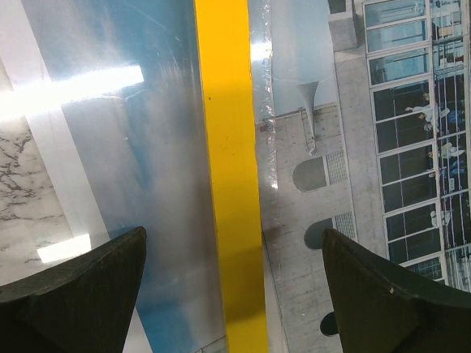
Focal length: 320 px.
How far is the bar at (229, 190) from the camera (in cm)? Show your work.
Actual size ≈ 2.1 cm
Edges: (212, 192), (258, 189)
Size in the image = √((258 − 212)² + (192 − 189)²) = 46 px
Distance = focal length × actual size / size in the image = 320 × 2.1 / 46 = 14.6 cm
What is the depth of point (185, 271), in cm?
16.8
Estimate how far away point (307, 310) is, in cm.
18.9
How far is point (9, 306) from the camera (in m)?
0.064
